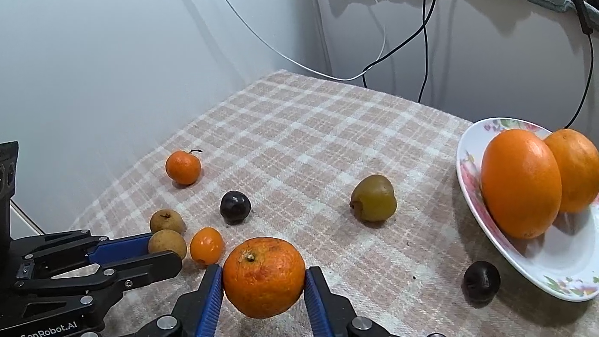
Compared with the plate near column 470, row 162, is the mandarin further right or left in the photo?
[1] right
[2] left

2

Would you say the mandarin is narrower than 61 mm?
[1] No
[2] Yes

2

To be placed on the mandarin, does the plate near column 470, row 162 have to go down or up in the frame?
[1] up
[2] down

2

